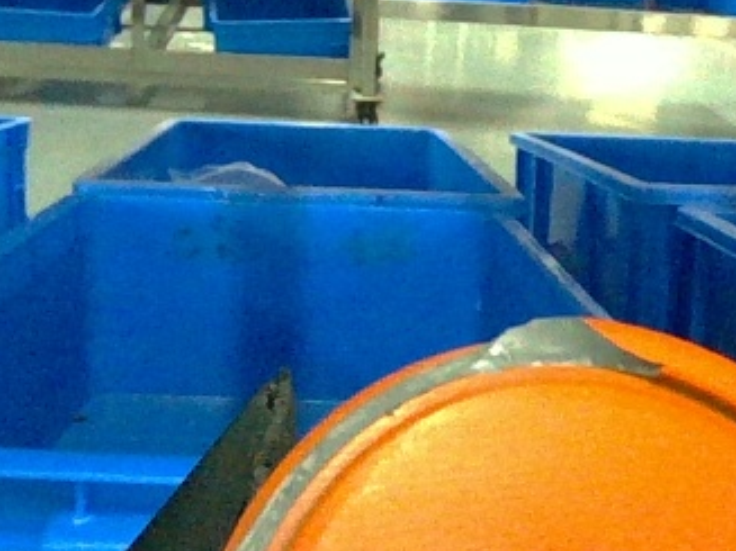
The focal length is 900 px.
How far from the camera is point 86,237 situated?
65.0 cm

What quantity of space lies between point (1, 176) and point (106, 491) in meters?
0.838

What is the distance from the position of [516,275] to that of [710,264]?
0.175 metres

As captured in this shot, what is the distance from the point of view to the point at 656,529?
8.3 cm

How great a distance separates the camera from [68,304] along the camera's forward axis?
62.0cm

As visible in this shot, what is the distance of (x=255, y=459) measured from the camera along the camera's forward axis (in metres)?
0.082

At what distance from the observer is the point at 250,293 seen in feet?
2.226

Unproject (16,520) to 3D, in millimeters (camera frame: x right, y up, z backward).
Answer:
(-103, -71, -269)

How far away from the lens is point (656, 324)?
756 millimetres

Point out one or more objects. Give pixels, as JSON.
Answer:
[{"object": "large orange round lid", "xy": [597, 547]}]

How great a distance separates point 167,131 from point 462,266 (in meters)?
0.472

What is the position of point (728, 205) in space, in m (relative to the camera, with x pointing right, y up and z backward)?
(0.291, 0.057, -0.730)

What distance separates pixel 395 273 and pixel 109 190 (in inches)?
8.65

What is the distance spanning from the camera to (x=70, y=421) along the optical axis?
0.641 metres

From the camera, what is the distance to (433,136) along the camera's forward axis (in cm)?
108.3
